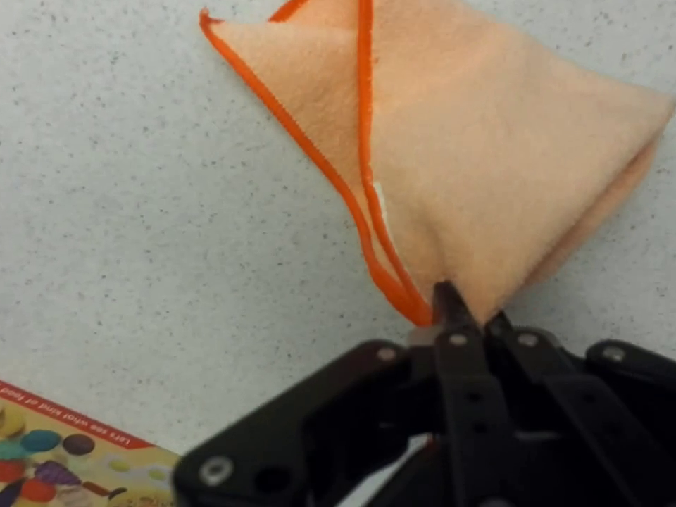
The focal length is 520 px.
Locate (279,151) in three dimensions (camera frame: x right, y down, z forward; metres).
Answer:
(-0.028, -0.050, 0.253)

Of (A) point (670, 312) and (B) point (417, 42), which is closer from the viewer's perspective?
(B) point (417, 42)

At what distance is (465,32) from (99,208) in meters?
0.20

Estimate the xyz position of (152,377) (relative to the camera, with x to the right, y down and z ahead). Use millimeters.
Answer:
(-107, 71, 304)

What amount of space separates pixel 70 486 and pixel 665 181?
33.3cm

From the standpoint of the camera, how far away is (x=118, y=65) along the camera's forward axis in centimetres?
24.7

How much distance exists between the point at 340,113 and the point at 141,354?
182 mm

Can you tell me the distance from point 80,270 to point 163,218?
57mm

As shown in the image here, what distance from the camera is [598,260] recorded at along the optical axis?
0.837 ft

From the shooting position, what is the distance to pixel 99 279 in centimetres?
28.6

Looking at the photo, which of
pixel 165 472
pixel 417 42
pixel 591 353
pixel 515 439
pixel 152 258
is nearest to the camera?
pixel 515 439

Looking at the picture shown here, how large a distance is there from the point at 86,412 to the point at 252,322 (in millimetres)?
122

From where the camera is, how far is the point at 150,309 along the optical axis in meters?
0.29

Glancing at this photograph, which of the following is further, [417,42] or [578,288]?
[578,288]

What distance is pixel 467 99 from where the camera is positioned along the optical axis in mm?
194

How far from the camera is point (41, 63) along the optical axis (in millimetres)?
250

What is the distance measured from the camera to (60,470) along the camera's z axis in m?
0.28

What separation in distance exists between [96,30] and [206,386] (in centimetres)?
19.2

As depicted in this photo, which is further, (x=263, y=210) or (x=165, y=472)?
(x=165, y=472)

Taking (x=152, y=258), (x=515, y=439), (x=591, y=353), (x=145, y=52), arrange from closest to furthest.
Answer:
(x=515, y=439), (x=591, y=353), (x=145, y=52), (x=152, y=258)

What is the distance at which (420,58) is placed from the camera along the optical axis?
8.06 inches

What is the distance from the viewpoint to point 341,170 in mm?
220

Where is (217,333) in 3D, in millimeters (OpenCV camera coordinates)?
(-66, 44, 291)
